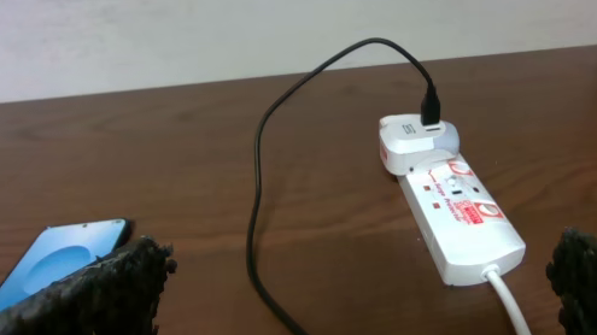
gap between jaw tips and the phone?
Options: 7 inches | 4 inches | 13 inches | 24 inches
13 inches
